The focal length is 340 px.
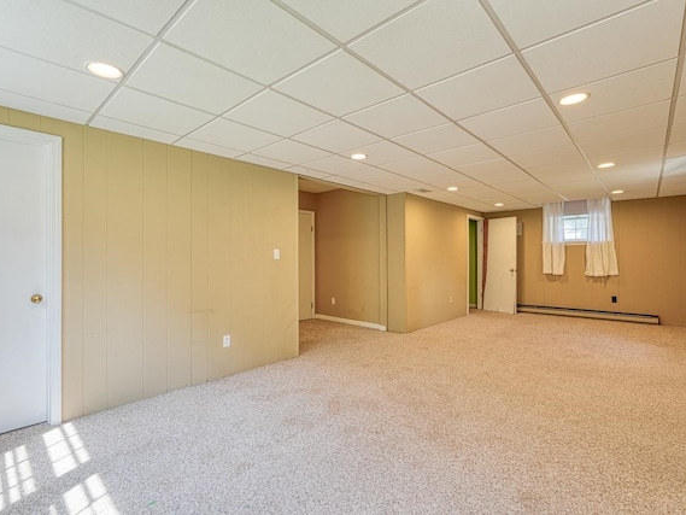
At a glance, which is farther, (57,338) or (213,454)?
(57,338)

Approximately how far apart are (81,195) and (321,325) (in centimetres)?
410

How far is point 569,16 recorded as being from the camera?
55.4 inches

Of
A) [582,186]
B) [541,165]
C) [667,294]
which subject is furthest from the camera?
[667,294]

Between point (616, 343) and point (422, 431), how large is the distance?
13.2 feet

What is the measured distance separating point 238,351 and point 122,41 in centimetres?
286

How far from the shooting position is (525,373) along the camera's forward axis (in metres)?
3.58

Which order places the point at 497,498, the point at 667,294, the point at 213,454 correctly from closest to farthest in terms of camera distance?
the point at 497,498 → the point at 213,454 → the point at 667,294

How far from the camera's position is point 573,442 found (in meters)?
2.26

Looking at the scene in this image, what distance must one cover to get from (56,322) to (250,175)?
2121mm

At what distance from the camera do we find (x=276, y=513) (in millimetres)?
1679

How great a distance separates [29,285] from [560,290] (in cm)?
800

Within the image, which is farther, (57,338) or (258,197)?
(258,197)

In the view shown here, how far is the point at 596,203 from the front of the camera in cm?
633

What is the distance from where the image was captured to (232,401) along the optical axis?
296 cm

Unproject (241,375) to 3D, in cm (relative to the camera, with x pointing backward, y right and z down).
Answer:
(-358, -105, 123)

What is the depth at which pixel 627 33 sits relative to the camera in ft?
4.93

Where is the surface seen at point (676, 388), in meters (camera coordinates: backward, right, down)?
(-3.11, 3.10, 1.22)

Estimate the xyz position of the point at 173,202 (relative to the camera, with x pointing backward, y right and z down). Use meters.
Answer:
(-3.17, -1.56, -0.51)

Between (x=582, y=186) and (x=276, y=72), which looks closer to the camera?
(x=276, y=72)

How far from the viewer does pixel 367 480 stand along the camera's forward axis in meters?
1.91

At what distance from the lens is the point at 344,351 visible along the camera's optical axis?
444 centimetres

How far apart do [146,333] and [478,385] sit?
307cm
